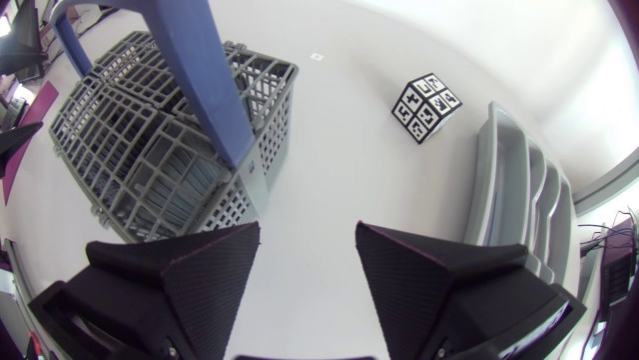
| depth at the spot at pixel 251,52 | 15.0 cm |
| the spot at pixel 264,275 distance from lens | 19.3 cm |
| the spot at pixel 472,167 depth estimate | 27.1 cm |
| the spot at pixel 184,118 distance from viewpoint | 11.9 cm |
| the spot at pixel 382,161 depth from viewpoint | 25.8 cm |
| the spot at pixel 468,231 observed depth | 21.4 cm |
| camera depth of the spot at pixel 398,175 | 25.2 cm |
